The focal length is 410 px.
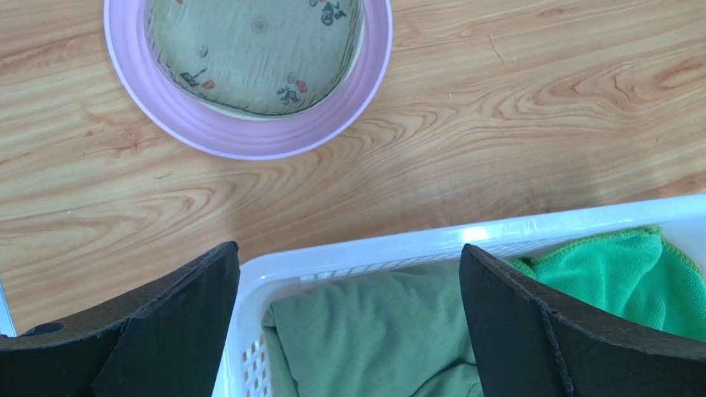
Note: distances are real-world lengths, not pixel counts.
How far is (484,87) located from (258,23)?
187 millimetres

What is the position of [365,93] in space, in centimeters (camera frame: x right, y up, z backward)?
(0.9, 7.7, -30.3)

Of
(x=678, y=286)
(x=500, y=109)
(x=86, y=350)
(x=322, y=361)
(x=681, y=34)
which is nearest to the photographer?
(x=86, y=350)

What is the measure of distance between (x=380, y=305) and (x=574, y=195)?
208 millimetres

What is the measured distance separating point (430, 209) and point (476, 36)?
149mm

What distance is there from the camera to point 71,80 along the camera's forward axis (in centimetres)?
30.1

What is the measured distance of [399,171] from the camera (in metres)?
0.33

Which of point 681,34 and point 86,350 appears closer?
point 86,350

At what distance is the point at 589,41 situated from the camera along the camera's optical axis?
35.7 cm

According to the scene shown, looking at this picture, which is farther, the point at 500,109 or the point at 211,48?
the point at 500,109

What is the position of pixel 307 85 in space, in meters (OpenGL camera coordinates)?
(-0.034, 0.084, -0.310)

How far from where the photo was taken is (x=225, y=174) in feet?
1.02

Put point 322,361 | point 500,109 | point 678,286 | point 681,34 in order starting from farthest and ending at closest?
point 681,34 → point 500,109 → point 678,286 → point 322,361

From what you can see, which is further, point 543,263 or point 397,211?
point 397,211

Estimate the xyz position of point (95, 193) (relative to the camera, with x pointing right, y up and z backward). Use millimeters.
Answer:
(-188, 3, -300)

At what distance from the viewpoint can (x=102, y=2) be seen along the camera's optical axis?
306 mm

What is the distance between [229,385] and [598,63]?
378mm

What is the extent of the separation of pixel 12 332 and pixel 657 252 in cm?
46.3

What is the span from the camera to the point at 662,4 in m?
0.37

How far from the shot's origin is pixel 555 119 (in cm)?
35.0

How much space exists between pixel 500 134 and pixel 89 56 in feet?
1.06

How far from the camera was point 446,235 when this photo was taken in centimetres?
22.3

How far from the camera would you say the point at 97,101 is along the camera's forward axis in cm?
30.3
